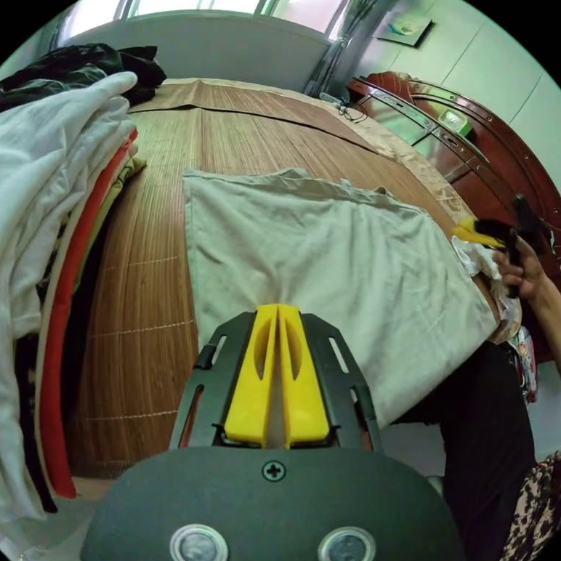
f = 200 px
greater camera distance (the spot at pixel x=331, y=307, the spot at pixel x=437, y=285) = spot at pixel x=437, y=285
greater camera distance (the spot at pixel x=298, y=424, the spot at pixel x=224, y=286) = spot at pixel x=224, y=286
greater camera distance (the spot at pixel x=127, y=429, the spot at pixel x=317, y=270) = spot at pixel x=317, y=270
the spot at pixel x=200, y=319 range from camera (mm) = 170
straight-line distance the spot at pixel x=200, y=319 to the spot at pixel x=331, y=307 (mm) = 136
